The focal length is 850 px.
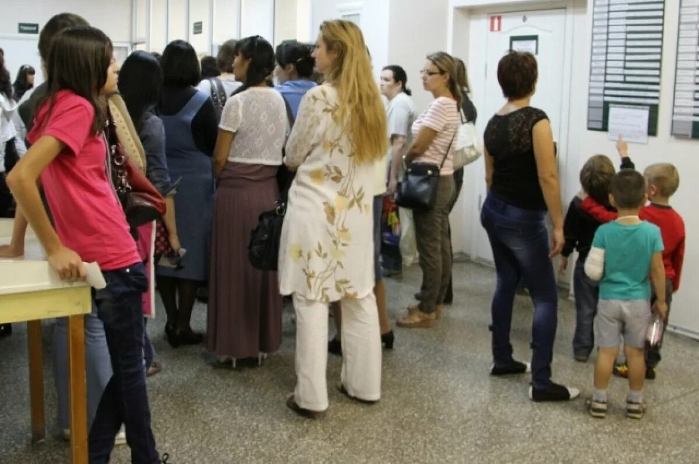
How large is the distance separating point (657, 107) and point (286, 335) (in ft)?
7.40

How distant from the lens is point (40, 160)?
2.11m

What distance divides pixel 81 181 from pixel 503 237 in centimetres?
176

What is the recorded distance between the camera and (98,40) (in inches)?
88.6

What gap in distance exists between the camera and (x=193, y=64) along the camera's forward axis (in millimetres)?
3795

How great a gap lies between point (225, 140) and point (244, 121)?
121 millimetres

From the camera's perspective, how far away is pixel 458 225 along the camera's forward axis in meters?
6.23

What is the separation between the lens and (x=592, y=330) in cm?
402

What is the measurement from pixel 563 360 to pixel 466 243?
7.46ft

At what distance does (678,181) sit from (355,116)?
1.58m

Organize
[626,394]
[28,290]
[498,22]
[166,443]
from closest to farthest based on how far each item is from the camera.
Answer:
1. [28,290]
2. [166,443]
3. [626,394]
4. [498,22]

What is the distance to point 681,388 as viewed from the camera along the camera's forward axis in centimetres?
367

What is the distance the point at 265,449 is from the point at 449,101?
2.04 meters

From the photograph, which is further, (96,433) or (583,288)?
(583,288)

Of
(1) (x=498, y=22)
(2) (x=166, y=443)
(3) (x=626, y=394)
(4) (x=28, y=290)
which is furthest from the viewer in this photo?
(1) (x=498, y=22)

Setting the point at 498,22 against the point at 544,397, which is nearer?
the point at 544,397

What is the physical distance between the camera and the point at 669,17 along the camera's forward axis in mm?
4312

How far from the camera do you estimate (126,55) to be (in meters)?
10.5

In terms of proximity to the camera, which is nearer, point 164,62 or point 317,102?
point 317,102

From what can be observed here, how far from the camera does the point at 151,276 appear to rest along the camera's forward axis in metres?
3.46

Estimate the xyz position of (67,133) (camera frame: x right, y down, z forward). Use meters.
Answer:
(-0.71, -0.25, 2.15)

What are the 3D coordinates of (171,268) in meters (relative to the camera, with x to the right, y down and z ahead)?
(-0.82, 0.17, 3.94)

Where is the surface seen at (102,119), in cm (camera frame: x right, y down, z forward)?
(-66, -30, 226)
